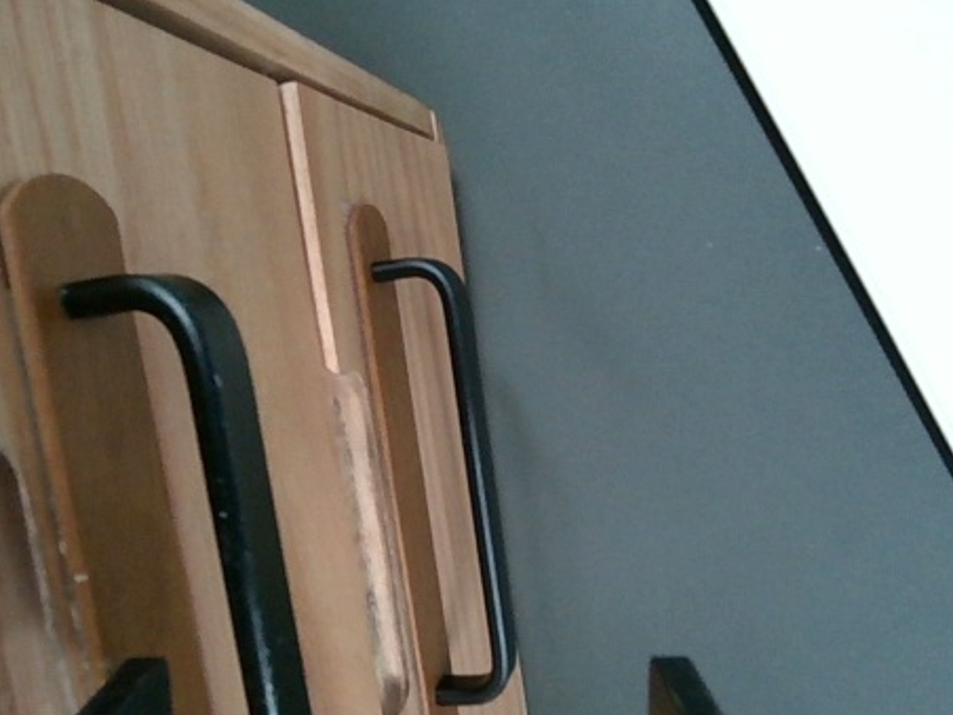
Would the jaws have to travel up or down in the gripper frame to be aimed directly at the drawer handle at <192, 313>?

It's up.

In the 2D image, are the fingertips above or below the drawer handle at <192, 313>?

In the 2D image, the fingertips are below the drawer handle at <192, 313>.

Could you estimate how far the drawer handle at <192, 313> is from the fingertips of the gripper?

Around 7.9 centimetres, I'd say.

